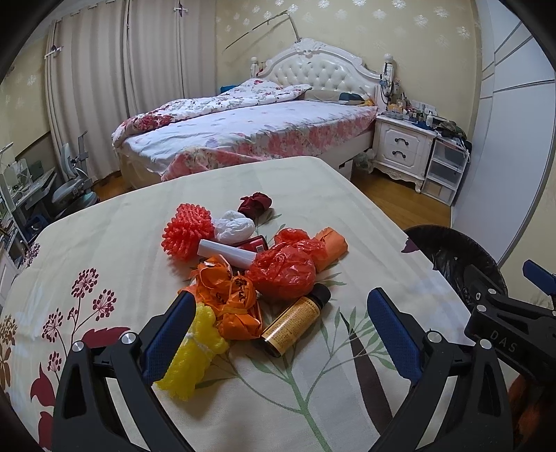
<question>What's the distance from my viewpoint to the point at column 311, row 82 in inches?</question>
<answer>Roughly 75.3 in</answer>
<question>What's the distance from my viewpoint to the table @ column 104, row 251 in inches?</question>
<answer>Roughly 9.3 in</answer>
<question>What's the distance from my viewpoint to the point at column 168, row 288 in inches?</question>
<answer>Roughly 7.7 in</answer>
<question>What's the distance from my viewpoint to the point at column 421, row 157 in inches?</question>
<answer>Roughly 54.5 in</answer>
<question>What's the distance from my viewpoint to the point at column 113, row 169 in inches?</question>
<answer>Roughly 79.3 in</answer>
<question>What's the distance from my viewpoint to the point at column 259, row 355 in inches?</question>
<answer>Roughly 5.8 in</answer>
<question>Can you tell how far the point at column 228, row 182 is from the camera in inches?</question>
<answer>Roughly 14.4 in</answer>
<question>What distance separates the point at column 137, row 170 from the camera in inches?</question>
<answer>Roughly 47.5 in</answer>
